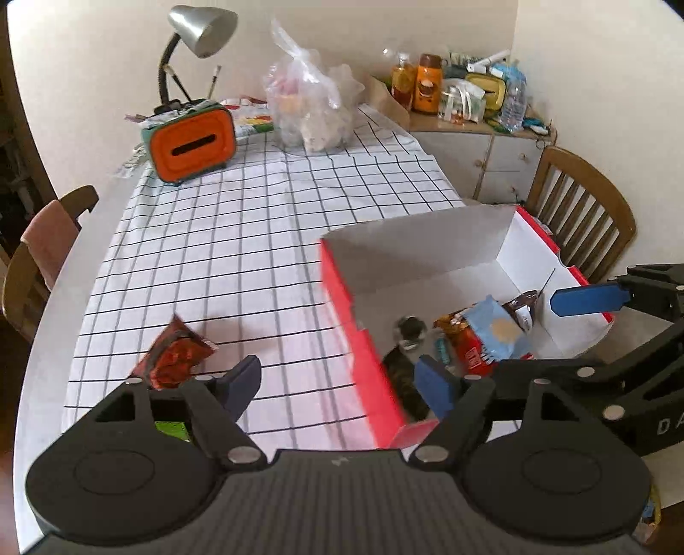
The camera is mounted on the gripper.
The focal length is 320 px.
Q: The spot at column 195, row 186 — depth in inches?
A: 23.6
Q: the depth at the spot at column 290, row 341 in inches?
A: 14.5
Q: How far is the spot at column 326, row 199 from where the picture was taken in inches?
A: 22.1
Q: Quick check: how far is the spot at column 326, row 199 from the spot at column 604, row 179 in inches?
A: 33.1
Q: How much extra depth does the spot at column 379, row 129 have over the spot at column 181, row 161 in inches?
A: 8.6
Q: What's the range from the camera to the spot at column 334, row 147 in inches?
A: 26.9
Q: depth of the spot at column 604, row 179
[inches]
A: 26.4
